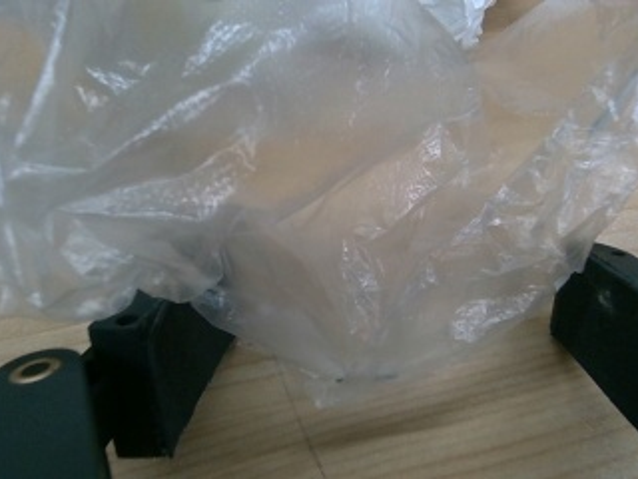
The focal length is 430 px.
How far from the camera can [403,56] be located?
0.341 feet

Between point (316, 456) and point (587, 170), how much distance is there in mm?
79

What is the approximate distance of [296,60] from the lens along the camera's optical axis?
0.102m

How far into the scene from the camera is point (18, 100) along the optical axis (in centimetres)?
9.2

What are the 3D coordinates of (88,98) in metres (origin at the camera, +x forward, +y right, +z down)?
(0.094, -0.048, -0.029)

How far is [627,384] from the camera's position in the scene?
0.228ft

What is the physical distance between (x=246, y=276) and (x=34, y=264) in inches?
1.50

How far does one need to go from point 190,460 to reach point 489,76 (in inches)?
4.56

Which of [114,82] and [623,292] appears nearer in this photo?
[623,292]

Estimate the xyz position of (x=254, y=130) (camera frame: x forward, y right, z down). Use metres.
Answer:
(0.099, -0.014, -0.024)

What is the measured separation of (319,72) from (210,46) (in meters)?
0.025

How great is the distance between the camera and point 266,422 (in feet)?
0.315

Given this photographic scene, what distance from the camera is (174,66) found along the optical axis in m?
0.098

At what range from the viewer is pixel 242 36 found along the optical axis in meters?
0.101

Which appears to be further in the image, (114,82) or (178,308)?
(114,82)

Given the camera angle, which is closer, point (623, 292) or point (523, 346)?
point (623, 292)

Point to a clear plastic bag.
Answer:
(276, 170)

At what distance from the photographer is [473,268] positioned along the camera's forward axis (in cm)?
7.7
